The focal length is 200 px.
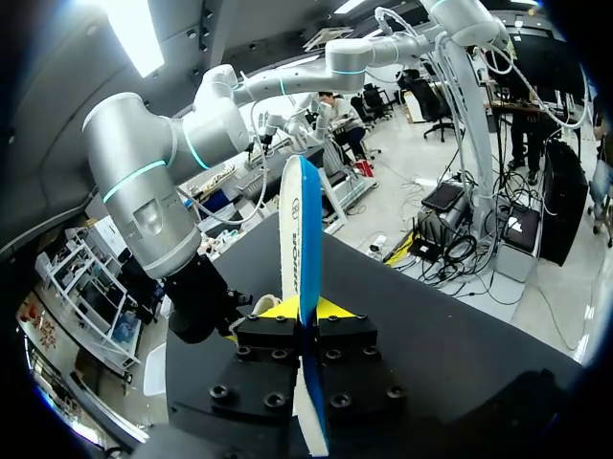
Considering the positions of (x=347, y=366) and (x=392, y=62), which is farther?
(x=392, y=62)

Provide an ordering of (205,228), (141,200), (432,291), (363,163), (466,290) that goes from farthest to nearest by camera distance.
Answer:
(363,163), (205,228), (466,290), (432,291), (141,200)

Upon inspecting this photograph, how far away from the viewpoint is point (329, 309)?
0.316 ft

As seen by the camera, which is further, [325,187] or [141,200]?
[325,187]

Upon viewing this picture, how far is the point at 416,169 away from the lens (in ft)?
6.87

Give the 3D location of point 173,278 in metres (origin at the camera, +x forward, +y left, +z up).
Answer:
(0.210, 0.171, -0.069)

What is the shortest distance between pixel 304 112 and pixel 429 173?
1496mm

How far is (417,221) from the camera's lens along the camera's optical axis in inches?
44.25

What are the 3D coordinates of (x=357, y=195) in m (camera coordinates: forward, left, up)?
(2.063, -0.515, 0.307)

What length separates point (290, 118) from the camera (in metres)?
1.41

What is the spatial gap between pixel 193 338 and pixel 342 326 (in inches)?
8.50

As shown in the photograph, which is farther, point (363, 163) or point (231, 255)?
point (363, 163)

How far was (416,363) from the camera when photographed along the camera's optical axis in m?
0.21

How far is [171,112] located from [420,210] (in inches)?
190.58

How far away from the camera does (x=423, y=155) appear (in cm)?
225.4

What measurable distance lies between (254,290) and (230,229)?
125.9cm

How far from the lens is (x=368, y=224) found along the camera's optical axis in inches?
70.38

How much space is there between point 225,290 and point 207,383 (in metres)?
0.31

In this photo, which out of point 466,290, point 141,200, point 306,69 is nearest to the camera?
point 141,200

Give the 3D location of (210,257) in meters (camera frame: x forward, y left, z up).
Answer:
(1.374, 0.731, -0.245)

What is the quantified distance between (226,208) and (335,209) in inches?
39.97

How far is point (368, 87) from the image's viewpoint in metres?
4.24

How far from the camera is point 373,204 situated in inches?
78.74
